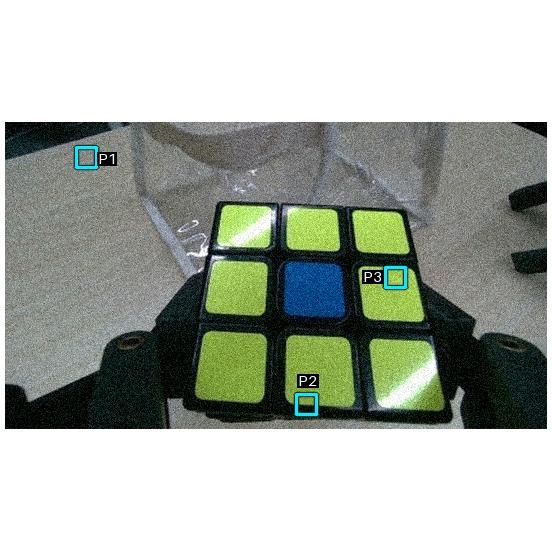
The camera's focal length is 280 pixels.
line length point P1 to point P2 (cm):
42.8
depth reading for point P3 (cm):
7.8
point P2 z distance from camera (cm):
6.2
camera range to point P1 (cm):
35.6
